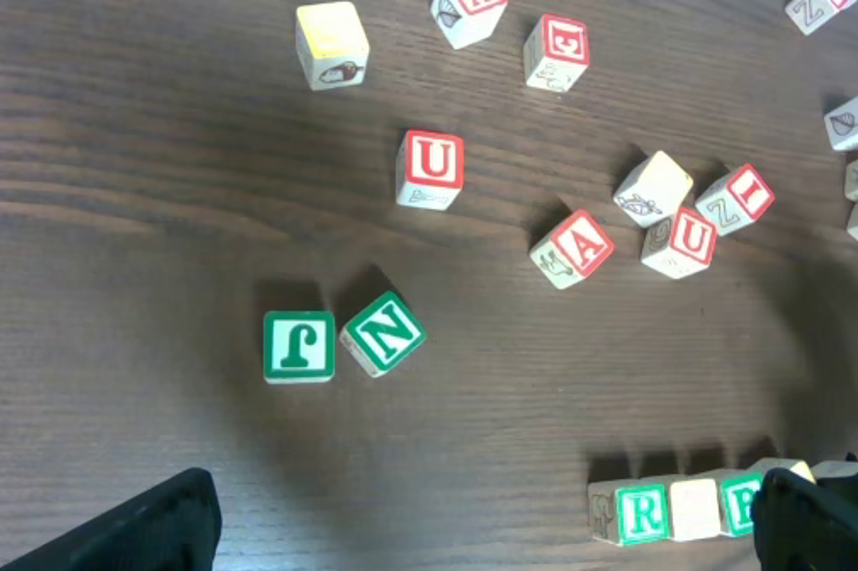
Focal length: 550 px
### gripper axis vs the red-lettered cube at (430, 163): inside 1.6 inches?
Yes.

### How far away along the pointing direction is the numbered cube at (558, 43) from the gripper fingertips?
Estimated 11.6 inches.

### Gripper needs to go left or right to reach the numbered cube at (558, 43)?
right

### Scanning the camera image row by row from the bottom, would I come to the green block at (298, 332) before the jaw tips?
No.

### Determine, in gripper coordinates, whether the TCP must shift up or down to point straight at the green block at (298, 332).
Go down.

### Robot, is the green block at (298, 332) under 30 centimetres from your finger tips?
Yes.

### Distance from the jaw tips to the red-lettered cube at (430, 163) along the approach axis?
About 8.6 inches along the axis.

